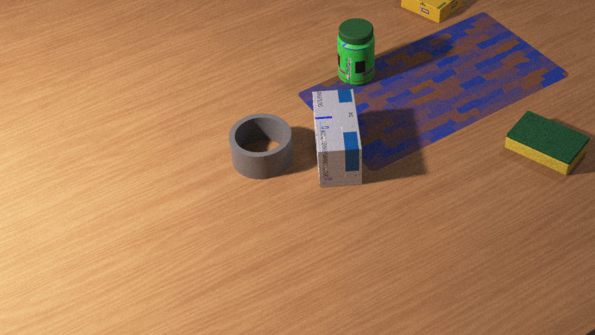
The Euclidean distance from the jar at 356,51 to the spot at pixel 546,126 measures 0.32 m.
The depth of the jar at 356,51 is 1.35 m.
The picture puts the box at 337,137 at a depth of 1.22 m.
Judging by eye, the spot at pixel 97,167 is 1.31 m from the camera.
